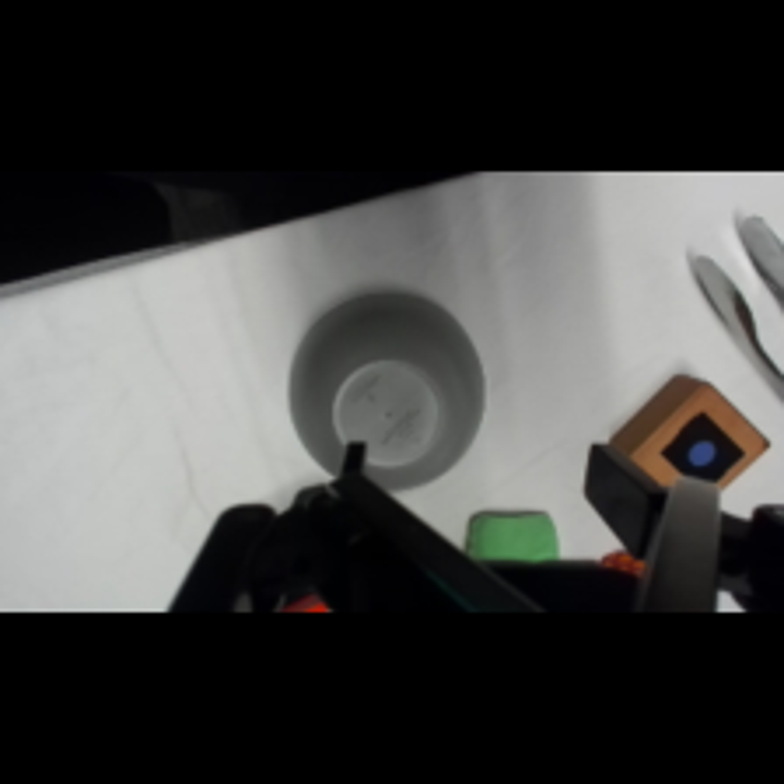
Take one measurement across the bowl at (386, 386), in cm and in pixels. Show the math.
Physical size ≈ 15.7 cm
Opposite edges: (292, 392), (484, 392)
Apparent size = 484 − 292 = 192 px
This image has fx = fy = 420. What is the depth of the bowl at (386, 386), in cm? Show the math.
Depth = focal length × physical size / apparent size = 420 × 15.7 / 192 = 34.3 cm
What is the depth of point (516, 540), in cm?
39.0
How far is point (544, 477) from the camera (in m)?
0.404
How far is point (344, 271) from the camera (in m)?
0.354
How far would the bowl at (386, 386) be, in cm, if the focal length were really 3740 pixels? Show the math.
Depth = focal length × physical size / apparent size = 3740 × 15.7 / 192 = 305.8 cm
